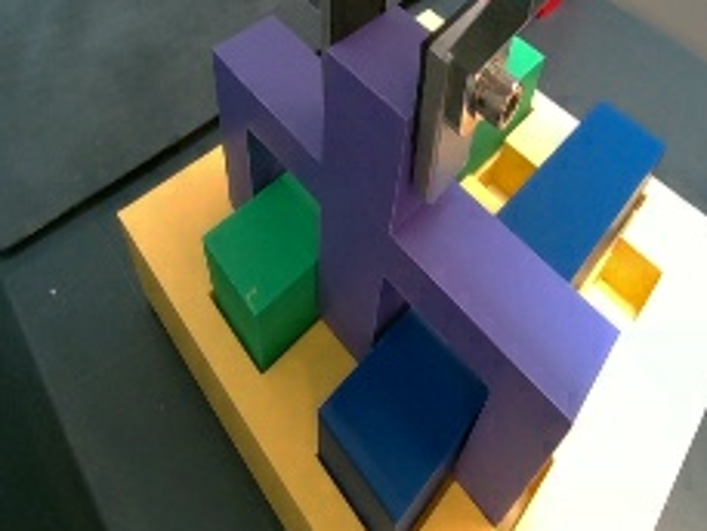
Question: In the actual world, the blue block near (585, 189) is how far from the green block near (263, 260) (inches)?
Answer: 5.7in

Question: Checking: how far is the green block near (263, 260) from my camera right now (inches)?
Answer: 7.3in

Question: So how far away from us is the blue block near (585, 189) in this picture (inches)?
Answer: 8.6in

